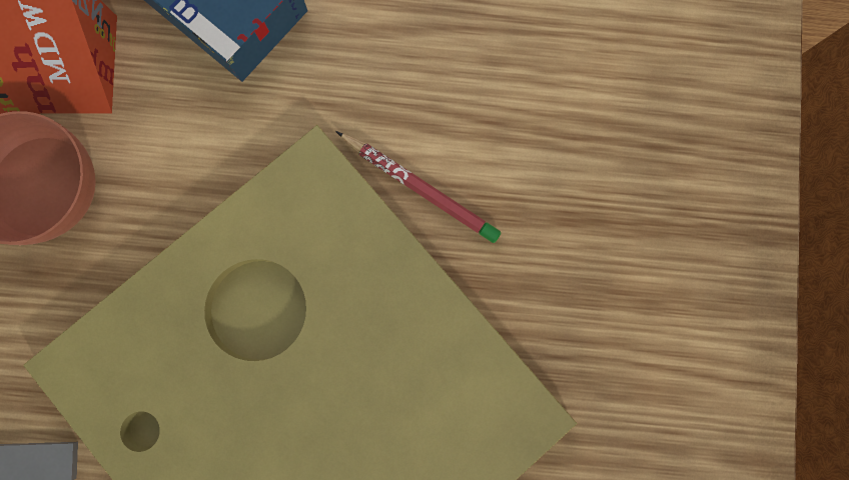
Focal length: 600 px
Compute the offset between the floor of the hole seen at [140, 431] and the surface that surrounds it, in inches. 0.4 inches
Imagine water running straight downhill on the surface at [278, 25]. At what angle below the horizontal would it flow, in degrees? 90°
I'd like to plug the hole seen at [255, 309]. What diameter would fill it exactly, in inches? 2.1 inches
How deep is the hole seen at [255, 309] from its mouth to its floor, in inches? 0.4 inches
